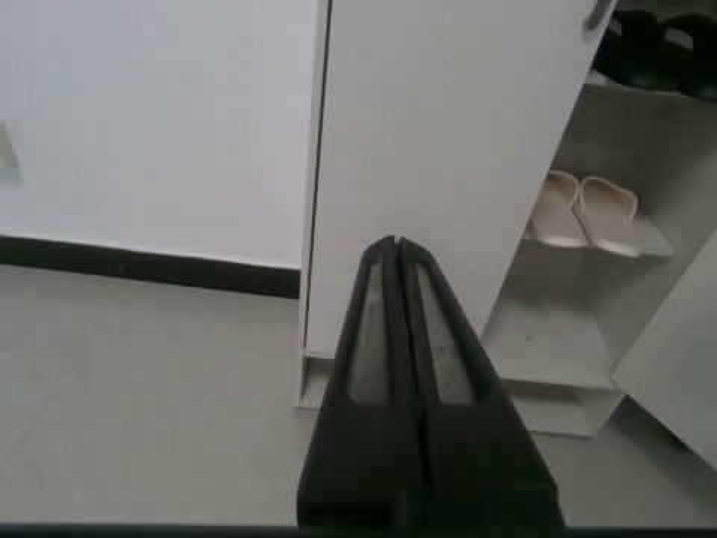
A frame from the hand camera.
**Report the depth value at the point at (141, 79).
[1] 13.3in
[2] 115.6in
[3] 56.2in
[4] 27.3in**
[4] 27.3in

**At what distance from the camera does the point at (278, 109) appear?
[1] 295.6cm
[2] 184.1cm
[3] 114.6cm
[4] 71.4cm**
[4] 71.4cm

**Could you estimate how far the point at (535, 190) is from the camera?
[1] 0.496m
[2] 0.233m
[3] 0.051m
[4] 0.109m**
[1] 0.496m

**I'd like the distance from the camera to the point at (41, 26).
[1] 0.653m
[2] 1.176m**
[1] 0.653m

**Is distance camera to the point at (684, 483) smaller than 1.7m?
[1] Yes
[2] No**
[1] Yes

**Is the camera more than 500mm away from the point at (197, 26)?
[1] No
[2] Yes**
[2] Yes

